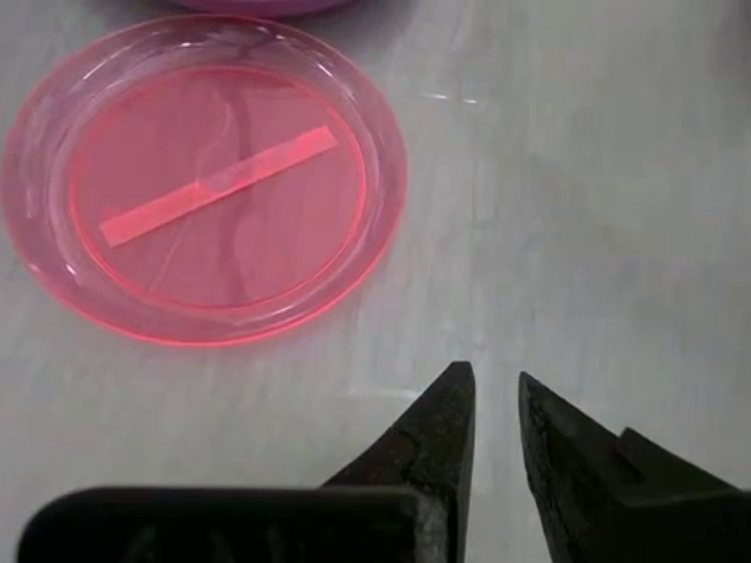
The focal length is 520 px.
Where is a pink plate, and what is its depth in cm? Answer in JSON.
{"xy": [212, 177], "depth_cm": 22.6}
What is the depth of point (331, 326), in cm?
21.3
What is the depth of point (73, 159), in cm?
21.8
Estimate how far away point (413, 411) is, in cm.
8.2
